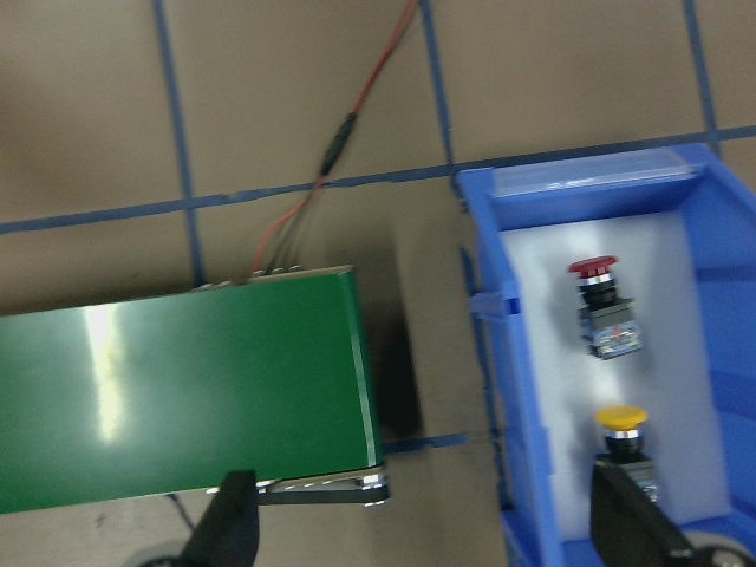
Ignoring left-right and up-down, how far ahead of the fingers along the approach axis is the yellow button @ (618, 418) in mm? No need to be exact.
=> 271mm
Estimate how far the yellow button @ (618, 418) sits to the left or right of the gripper tips. Use mm. No need to be exact.
=> Right: 177mm
